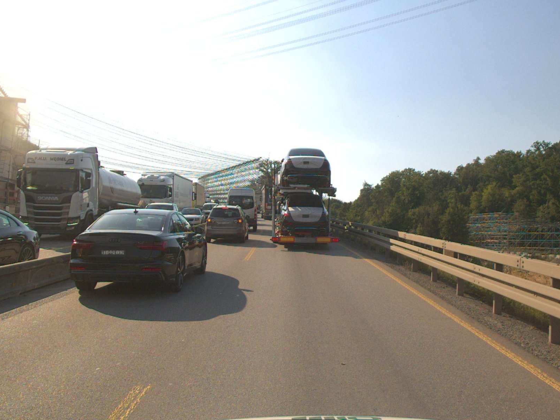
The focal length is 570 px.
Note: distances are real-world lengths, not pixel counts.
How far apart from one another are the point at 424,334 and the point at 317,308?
2.21 metres

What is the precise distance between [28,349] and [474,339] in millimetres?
4922

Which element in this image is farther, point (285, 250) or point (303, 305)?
point (285, 250)

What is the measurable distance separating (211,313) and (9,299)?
3517 mm

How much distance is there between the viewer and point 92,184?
990 inches

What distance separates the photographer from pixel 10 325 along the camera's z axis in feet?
24.3

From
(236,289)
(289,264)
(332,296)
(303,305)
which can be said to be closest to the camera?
(303,305)

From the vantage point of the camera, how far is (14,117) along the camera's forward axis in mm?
42599

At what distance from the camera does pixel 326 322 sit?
24.9ft

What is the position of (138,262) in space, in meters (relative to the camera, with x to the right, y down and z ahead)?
(-2.28, 0.81, 9.24)

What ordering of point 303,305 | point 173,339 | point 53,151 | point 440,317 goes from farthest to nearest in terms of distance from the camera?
point 53,151 > point 303,305 > point 440,317 > point 173,339

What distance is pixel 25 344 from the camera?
6.38 metres

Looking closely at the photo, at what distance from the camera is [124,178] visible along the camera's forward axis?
32.4 meters

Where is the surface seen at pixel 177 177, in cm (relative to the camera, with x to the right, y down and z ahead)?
(-870, -265, 4866)

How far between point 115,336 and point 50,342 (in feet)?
2.35

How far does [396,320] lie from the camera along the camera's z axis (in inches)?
307

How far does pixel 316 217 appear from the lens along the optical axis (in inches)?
815

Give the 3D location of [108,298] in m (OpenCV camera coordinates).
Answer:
(-2.86, 1.41, 9.62)

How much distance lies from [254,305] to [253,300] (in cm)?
29

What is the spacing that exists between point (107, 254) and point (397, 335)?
4946 mm

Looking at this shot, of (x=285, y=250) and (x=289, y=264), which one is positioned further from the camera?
(x=285, y=250)

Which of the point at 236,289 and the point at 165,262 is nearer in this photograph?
the point at 165,262

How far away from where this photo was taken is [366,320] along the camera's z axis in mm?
7835
